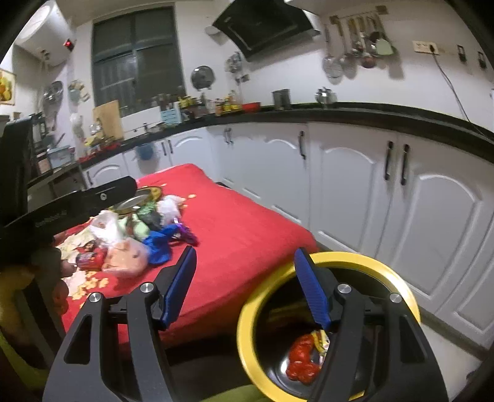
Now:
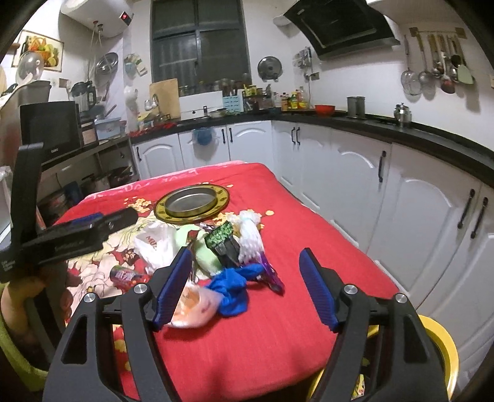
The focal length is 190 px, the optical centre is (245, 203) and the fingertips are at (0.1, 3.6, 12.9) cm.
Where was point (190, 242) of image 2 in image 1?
[128, 220]
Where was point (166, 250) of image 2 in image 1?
[112, 229]
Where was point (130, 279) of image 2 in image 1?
[89, 257]
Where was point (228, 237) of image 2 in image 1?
[153, 210]
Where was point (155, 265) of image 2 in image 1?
[104, 238]
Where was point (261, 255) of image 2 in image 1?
[178, 219]
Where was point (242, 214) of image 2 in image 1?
[165, 196]
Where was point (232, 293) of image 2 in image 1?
[157, 245]
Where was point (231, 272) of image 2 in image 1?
[156, 233]
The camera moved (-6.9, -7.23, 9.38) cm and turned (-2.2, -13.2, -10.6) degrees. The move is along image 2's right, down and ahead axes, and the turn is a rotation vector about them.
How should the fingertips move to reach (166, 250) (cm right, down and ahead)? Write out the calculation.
Match in image 1: (112, 229)
Lens distortion: too large to triangulate
Estimated depth ≈ 24.7 cm
Right of the camera ≈ -11.2 cm
Down from the camera ≈ 6.8 cm
From the fingertips = (right, down, depth) - fingertips = (-11.2, 6.8, 24.7) - (0.1, 3.6, 12.9) = (-11.3, 3.2, 11.8) cm
Between the fingers? no
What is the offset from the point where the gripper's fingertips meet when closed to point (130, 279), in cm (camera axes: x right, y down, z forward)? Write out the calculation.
Match in image 1: (89, 257)
Lens distortion: too large to triangulate
Estimated depth ≈ 23.0 cm
Right of the camera ≈ -17.3 cm
Down from the camera ≈ 11.4 cm
From the fingertips = (right, down, depth) - fingertips = (-17.3, 11.4, 23.0) - (0.1, 3.6, 12.9) = (-17.4, 7.8, 10.1) cm
Between the fingers? no
